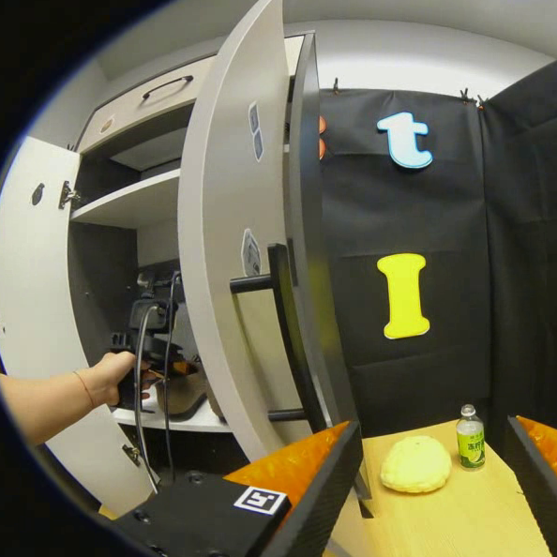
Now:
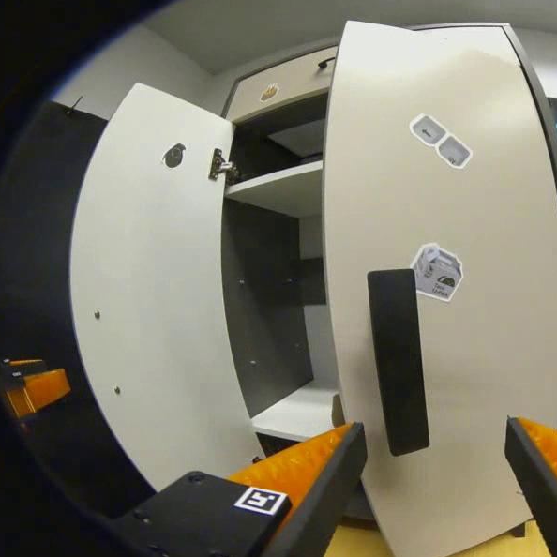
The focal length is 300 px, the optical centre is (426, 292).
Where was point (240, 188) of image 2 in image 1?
[84, 210]
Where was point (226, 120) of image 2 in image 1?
[76, 153]
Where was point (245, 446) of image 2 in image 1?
[111, 437]
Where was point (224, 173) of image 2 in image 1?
[70, 200]
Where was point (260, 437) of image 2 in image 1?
[121, 429]
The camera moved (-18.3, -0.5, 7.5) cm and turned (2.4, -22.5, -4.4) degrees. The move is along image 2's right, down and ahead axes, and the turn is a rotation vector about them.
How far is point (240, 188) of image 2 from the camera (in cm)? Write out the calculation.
Match in image 1: (84, 210)
Lens distortion: too large to triangulate
Estimated depth ≈ 38.0 cm
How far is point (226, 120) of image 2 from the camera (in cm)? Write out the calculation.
Match in image 1: (76, 153)
Lens distortion: too large to triangulate
Estimated depth ≈ 34.0 cm
